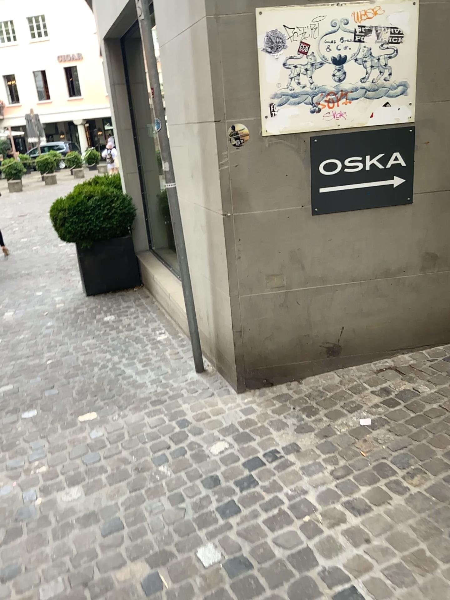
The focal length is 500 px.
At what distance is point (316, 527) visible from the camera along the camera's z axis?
73.8 inches

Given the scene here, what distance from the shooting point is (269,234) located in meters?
2.70

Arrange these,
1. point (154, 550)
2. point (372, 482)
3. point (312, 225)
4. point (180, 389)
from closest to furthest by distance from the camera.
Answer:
point (154, 550) → point (372, 482) → point (312, 225) → point (180, 389)

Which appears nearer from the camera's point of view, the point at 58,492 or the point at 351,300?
the point at 58,492

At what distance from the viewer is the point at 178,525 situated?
1981mm

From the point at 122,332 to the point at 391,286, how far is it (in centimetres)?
234

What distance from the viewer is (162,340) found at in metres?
4.01

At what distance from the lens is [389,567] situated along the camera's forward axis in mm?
1664

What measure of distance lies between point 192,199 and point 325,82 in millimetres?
1001

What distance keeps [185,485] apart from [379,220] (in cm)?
171

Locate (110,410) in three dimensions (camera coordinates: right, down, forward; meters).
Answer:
(-0.69, 0.70, 3.00)

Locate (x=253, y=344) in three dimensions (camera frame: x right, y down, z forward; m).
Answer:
(0.17, 0.30, 2.90)

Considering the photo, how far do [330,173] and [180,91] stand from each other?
3.12ft

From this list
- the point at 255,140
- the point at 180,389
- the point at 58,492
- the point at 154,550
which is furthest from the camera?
the point at 180,389

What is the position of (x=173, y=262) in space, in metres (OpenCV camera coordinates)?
(-0.44, -0.27, 4.38)

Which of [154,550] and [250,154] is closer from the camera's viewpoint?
[154,550]

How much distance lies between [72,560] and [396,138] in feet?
8.05

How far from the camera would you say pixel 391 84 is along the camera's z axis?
2.52 metres

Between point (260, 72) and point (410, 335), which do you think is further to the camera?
point (410, 335)

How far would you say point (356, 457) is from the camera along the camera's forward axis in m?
2.22

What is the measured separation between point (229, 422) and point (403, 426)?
875 mm

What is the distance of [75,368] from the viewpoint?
3.69 metres

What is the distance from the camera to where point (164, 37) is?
282 centimetres
